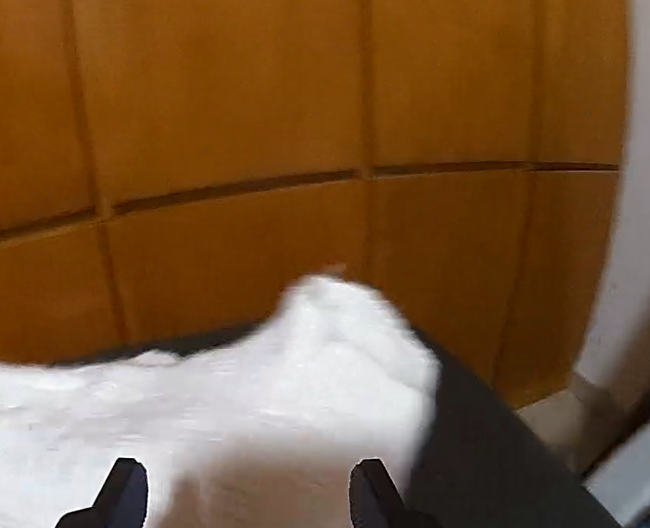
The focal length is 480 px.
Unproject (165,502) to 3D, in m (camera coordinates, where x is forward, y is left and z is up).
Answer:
(0.165, 0.061, -0.092)

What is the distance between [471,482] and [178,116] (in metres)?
0.424

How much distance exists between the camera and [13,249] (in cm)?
41.2

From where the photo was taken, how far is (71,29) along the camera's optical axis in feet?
1.206

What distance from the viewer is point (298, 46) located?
478 millimetres

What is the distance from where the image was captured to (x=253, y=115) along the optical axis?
48.5 centimetres

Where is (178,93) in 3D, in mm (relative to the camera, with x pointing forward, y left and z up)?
(442, 137, 172)

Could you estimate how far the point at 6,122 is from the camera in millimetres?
368

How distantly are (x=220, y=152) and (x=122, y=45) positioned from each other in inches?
5.95

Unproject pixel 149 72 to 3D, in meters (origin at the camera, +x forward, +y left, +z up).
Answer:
(0.421, 0.160, 0.190)

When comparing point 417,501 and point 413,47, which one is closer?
point 417,501

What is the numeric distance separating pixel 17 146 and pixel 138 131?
4.71 inches

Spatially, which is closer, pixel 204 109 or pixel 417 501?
pixel 417 501

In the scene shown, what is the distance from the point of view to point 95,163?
1.400 feet

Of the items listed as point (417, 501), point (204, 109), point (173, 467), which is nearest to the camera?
point (173, 467)

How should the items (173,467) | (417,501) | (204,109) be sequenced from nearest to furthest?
(173,467), (417,501), (204,109)

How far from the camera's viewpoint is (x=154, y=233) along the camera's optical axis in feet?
1.579

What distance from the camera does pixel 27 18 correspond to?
0.341 m

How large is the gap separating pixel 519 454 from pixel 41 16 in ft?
1.891

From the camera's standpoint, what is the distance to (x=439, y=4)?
1.731 ft

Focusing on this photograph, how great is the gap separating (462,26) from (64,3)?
45.8cm
